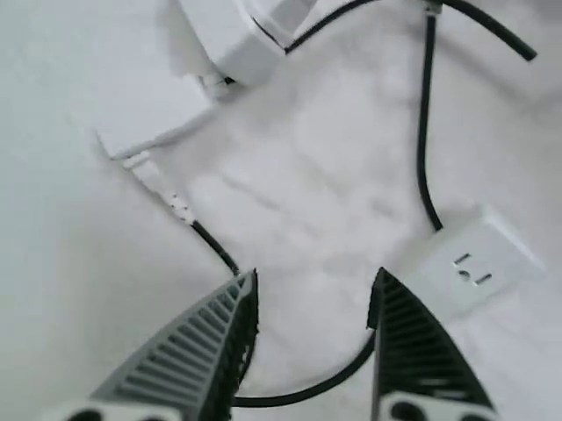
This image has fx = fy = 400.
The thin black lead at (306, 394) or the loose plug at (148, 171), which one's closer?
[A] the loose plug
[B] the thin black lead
[A]
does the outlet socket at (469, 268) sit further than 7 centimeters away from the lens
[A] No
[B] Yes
[B]
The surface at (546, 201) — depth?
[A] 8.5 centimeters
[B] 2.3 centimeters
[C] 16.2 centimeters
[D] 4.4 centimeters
[C]
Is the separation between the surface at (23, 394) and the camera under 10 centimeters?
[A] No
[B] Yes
[A]
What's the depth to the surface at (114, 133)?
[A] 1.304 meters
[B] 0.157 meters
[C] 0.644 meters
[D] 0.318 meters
[B]
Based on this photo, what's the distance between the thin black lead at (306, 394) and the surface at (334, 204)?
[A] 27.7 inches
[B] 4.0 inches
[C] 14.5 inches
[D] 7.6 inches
[B]
